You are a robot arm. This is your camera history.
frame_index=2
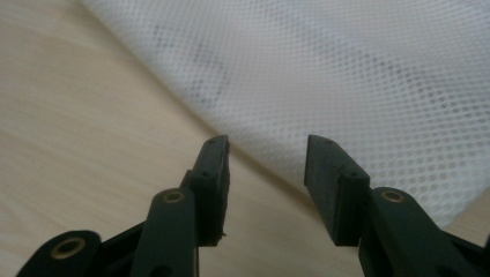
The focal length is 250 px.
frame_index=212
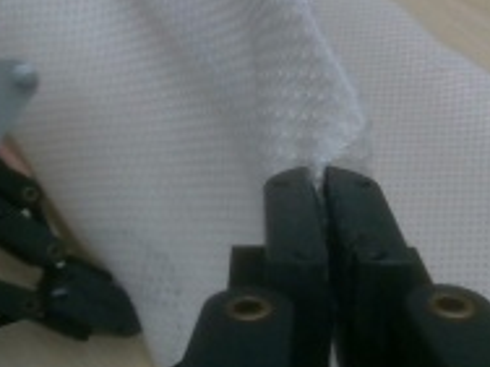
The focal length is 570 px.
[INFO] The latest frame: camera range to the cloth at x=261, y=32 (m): 0.15
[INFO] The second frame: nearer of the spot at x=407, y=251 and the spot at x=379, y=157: spot at x=407, y=251
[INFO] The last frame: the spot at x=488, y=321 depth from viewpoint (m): 0.07
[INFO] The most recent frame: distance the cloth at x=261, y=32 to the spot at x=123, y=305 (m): 0.12
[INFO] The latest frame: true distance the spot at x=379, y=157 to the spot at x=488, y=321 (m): 0.20
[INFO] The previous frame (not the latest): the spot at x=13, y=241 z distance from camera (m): 0.15
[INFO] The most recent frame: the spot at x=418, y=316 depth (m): 0.07
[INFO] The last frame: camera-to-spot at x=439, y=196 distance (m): 0.25
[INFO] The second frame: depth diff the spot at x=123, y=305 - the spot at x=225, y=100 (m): 0.04
